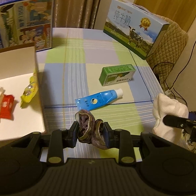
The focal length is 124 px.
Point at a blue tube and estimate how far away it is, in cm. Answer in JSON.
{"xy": [99, 99], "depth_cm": 35.1}
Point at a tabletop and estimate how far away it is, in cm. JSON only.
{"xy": [78, 68], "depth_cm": 42.1}
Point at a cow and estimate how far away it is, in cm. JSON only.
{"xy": [135, 36], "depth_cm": 49.8}
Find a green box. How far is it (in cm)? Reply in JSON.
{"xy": [116, 74], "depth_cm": 37.0}
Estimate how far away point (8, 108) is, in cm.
26.6
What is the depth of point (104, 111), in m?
0.34
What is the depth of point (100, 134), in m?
0.13
